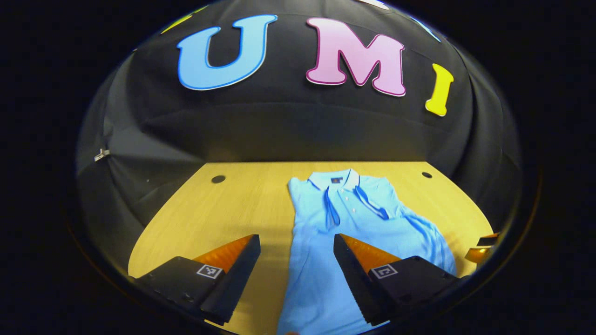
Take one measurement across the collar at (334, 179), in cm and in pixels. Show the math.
Physical span ~ 15.8 cm
Edge pixels: (309, 180), (359, 179)
Apparent span = sqrt((359 - 309)**2 + (180 - 179)**2) = 50 px
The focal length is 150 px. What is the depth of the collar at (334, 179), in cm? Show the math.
Depth = focal length * physical span / apparent span = 150 * 15.8 / 50 = 47.4 cm
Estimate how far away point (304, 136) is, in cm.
47.6
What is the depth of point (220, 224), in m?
0.28
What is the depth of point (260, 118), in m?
0.42
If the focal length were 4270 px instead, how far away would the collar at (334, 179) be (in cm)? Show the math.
Depth = focal length * physical span / apparent span = 4270 * 15.8 / 50 = 1349.3 cm
